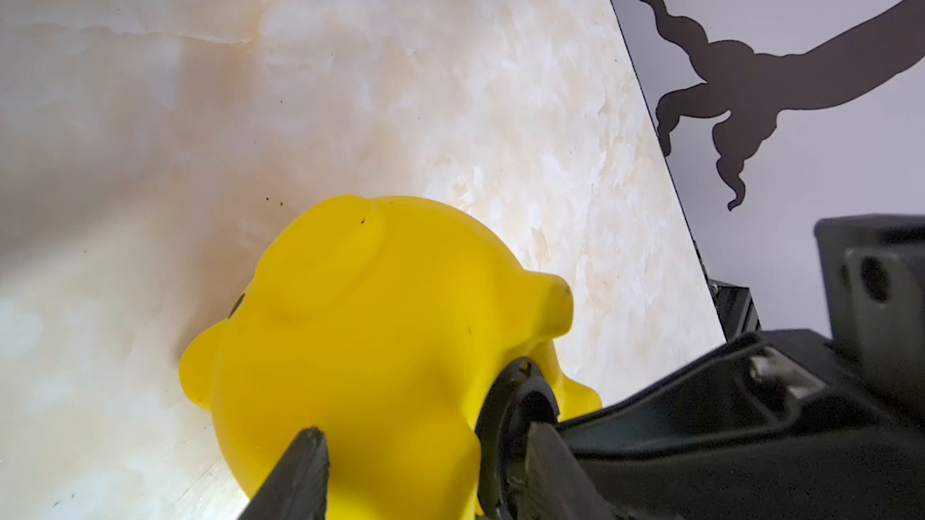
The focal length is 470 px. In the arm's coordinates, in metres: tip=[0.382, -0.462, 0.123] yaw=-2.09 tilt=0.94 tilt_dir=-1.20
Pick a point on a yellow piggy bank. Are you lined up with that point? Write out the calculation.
Yellow piggy bank: at (391, 305)
Spot straight below the gripper: (413, 452)
Error right in the picture ≈ 0.000 m
Error up in the picture ≈ 0.028 m
Picture right, in the arm's axes = (cos(yaw), sin(yaw)) = (cos(-2.09), sin(-2.09)) = (-0.496, -0.868)
Picture up, in the arm's axes = (-sin(yaw), cos(yaw)) = (0.868, -0.496)
Move = error right * picture right + error up * picture up = 0.000 * (-0.496, -0.868) + 0.028 * (0.868, -0.496) = (0.024, -0.014) m
Goal = tip + move = (0.382, -0.462) + (0.024, -0.014) = (0.406, -0.476) m
Distance to move = sqrt(0.024^2 + (-0.014)^2) = 0.028 m
Lined up (within 0.02 m)? 0.028 >= 0.02, so no
